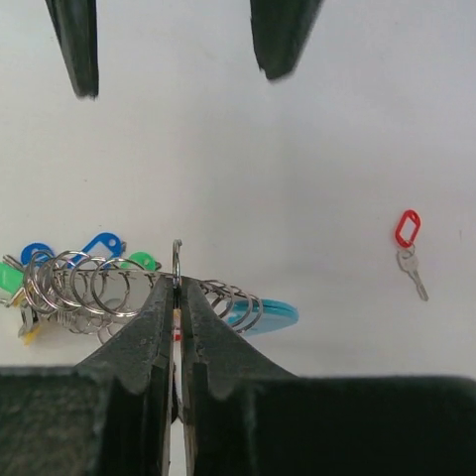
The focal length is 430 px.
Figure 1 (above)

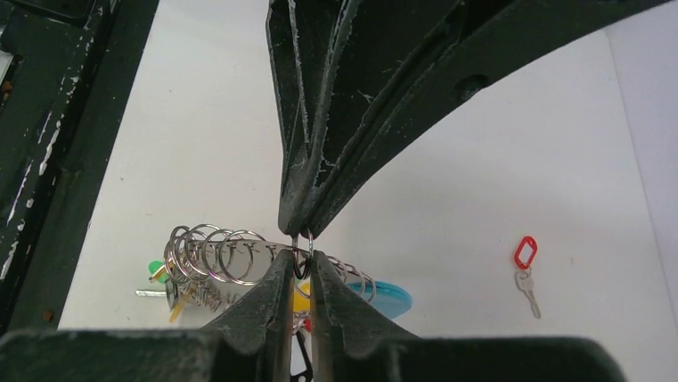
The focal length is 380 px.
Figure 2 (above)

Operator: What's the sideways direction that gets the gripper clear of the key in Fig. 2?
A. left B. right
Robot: A. left
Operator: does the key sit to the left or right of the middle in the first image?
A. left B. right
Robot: B. right
